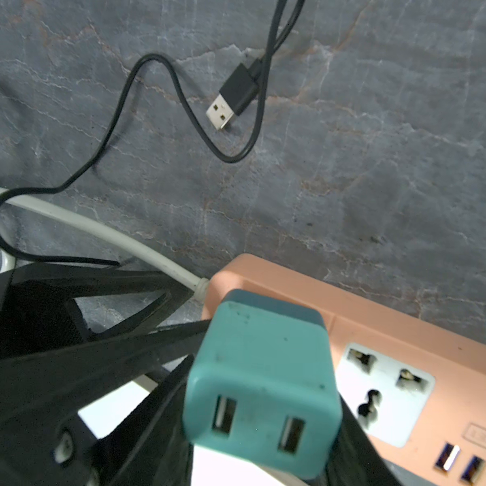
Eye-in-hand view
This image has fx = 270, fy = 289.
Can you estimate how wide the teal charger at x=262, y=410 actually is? About 0.040 meters.
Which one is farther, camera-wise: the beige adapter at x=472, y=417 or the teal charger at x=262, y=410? The beige adapter.
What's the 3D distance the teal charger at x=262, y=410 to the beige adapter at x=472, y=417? About 0.087 meters.
